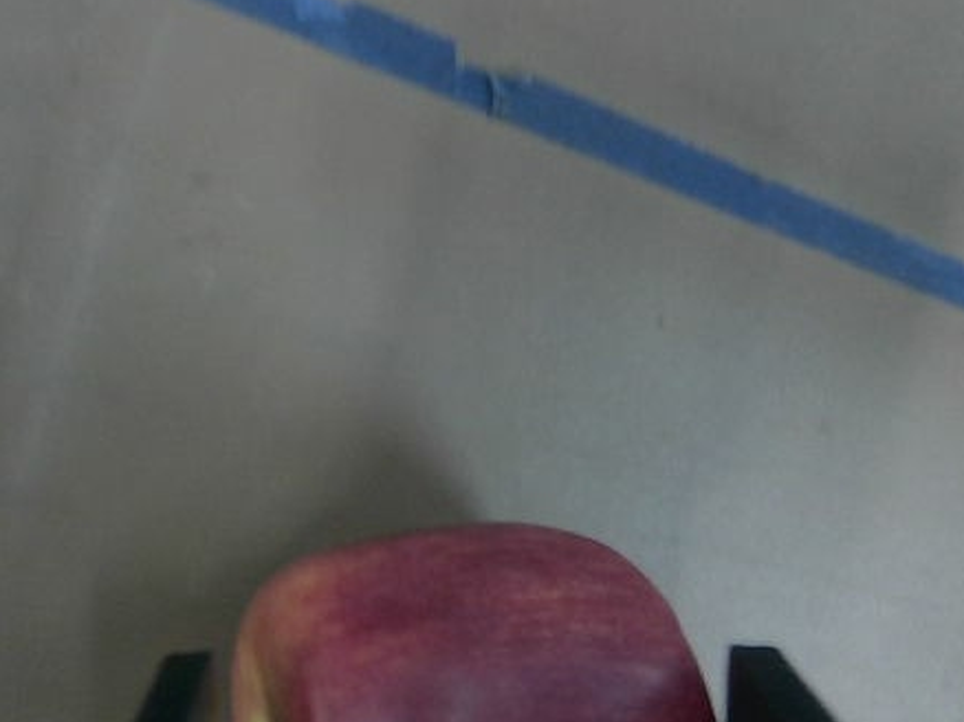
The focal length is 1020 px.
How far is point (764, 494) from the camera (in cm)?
22.3
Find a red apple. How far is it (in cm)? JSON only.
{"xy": [485, 685], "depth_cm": 13.4}
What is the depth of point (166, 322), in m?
0.18
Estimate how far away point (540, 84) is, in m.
0.19
